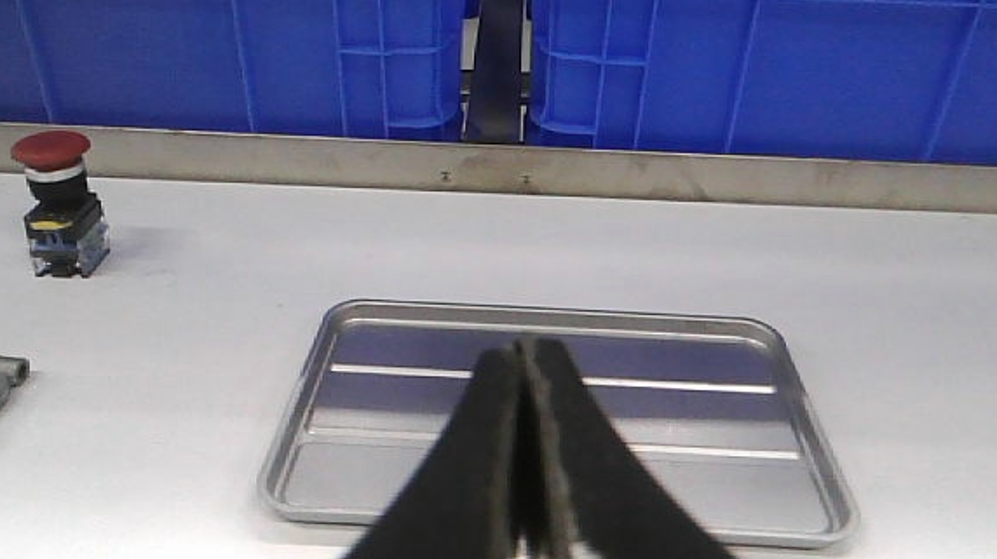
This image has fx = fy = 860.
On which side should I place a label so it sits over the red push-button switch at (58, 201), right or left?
left
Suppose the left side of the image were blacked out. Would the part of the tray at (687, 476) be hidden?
no
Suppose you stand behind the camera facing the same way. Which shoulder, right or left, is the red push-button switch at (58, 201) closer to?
left
